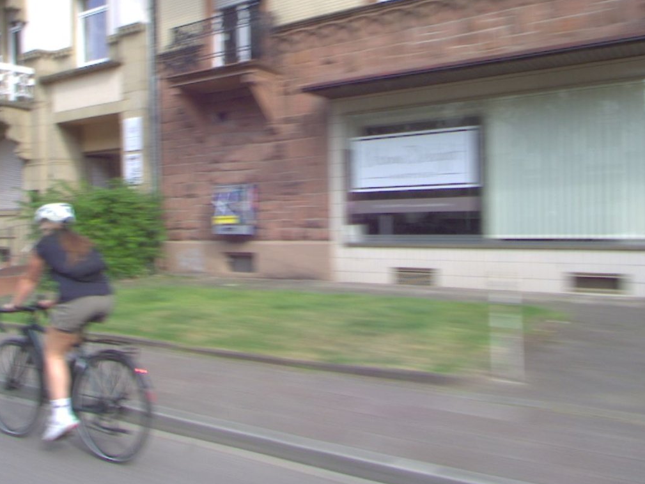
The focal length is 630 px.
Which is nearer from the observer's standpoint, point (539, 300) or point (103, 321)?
point (103, 321)

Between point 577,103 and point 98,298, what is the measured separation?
8.43 metres

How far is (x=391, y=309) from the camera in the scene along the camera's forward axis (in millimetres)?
8224

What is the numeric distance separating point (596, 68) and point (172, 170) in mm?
9138

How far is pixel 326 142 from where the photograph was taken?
12302mm

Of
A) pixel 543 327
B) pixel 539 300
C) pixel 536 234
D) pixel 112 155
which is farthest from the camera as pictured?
pixel 112 155

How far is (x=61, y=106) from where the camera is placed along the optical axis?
53.8 feet

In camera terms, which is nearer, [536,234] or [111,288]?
[111,288]

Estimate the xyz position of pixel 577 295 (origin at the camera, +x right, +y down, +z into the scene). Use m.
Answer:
(3.93, 0.78, 10.02)

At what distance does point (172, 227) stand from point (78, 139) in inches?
188

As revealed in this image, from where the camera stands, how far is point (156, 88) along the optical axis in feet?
48.3

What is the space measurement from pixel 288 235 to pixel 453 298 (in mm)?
4035

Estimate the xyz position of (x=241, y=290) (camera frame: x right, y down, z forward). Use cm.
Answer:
(-140, 80, 1076)

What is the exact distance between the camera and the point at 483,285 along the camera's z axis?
35.4 ft

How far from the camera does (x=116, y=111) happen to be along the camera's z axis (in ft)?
50.0

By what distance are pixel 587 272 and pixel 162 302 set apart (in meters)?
6.56

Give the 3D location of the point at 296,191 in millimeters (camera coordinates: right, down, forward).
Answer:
(-549, -991, 12729)

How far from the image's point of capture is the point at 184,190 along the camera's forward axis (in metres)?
14.4

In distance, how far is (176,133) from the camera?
14.5 metres

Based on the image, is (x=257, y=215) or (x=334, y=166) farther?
(x=257, y=215)

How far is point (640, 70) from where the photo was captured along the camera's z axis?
9.44 meters

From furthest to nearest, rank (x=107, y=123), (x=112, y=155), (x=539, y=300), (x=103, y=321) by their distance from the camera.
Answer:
(x=112, y=155), (x=107, y=123), (x=539, y=300), (x=103, y=321)

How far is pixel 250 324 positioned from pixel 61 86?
11949 mm
